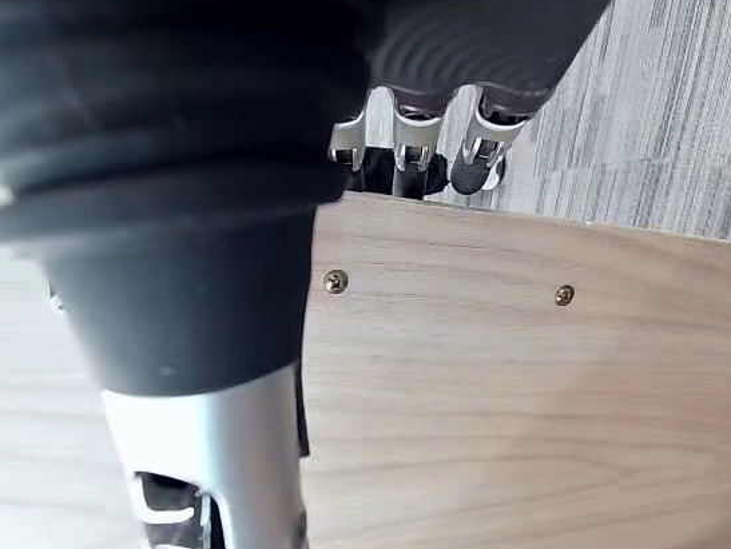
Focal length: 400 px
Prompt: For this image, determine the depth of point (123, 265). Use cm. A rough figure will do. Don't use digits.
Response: six centimetres

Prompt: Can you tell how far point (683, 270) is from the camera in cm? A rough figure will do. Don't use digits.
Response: twenty-four centimetres

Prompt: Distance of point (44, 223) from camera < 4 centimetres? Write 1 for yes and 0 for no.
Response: 0

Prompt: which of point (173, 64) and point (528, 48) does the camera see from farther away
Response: point (528, 48)

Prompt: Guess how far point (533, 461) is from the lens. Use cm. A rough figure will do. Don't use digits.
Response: twenty-four centimetres

